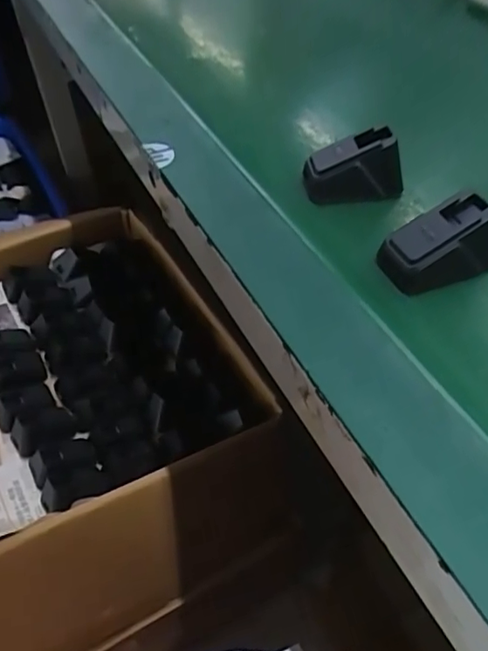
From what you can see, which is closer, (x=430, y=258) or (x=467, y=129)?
(x=430, y=258)

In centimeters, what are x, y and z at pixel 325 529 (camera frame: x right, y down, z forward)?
(11.0, 27.6, 73.3)

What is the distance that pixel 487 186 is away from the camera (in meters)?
0.995

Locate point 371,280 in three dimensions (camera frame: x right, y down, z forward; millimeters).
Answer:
(81, -28, 347)

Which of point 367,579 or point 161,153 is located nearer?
point 161,153

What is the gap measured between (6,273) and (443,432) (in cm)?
65.5

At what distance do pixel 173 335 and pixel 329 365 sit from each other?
40.8cm

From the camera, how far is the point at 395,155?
0.375m

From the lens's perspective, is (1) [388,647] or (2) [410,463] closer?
(2) [410,463]

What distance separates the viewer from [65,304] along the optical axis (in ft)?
2.372

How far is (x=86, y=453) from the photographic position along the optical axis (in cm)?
63.8

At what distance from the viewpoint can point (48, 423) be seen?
0.641 metres

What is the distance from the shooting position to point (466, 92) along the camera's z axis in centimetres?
87.8

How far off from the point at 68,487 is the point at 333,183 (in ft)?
1.387

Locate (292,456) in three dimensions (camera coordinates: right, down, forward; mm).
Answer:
(60, 163, 677)

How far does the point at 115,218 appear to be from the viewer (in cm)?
77.2

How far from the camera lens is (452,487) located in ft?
0.809

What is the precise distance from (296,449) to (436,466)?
0.426 m

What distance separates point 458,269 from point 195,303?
430 mm

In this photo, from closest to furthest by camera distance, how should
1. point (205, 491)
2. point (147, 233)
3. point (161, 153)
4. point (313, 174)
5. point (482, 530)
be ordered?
point (482, 530) < point (313, 174) < point (161, 153) < point (205, 491) < point (147, 233)

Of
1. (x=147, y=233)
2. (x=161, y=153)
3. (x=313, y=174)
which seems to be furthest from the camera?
(x=147, y=233)

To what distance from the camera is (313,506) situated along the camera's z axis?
2.350 ft

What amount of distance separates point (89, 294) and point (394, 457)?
0.541m
